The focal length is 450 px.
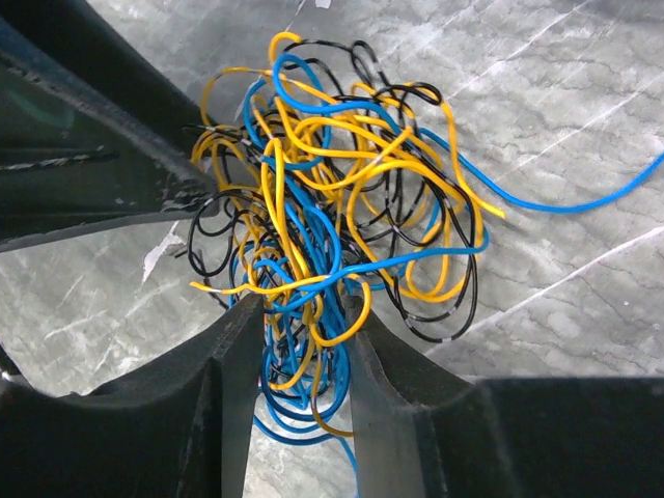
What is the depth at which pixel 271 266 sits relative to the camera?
5.87 inches

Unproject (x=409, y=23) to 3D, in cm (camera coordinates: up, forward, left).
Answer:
(8.5, 16.8, -2.9)

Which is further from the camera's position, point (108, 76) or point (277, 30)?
point (277, 30)

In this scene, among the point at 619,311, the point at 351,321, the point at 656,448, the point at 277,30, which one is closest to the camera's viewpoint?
the point at 656,448

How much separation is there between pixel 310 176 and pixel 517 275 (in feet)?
0.255

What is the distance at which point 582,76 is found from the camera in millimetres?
147

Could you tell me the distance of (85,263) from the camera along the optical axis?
0.772ft

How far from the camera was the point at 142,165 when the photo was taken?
0.133 metres

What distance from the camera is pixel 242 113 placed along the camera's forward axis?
0.643ft

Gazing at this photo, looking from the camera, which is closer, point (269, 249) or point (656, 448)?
point (656, 448)

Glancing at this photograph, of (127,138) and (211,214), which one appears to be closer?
(127,138)

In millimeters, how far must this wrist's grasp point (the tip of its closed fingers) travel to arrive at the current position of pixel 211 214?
43

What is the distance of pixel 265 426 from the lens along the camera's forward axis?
18.9 centimetres

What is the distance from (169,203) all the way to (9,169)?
4.3cm

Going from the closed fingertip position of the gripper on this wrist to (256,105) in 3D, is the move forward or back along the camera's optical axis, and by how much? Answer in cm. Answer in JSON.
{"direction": "forward", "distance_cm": 4.5}

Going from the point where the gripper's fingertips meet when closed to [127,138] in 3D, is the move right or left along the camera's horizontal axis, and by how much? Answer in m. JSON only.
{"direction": "left", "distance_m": 0.049}

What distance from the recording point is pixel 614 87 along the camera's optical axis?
0.144m

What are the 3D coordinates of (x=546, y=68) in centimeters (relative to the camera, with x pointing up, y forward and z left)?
(6.0, 15.1, -7.1)

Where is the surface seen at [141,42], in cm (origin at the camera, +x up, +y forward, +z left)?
(10.3, 21.9, 9.5)

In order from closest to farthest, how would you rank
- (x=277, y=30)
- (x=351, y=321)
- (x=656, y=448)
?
(x=656, y=448), (x=351, y=321), (x=277, y=30)

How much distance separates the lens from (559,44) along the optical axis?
0.490 ft

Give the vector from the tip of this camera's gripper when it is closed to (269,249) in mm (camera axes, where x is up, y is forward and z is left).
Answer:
(18, 10, 12)

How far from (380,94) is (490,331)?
0.094 metres

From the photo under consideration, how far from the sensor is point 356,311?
4.81 inches

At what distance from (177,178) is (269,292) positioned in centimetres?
4.5

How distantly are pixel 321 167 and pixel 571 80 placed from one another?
0.087 m

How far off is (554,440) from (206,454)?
0.196 ft
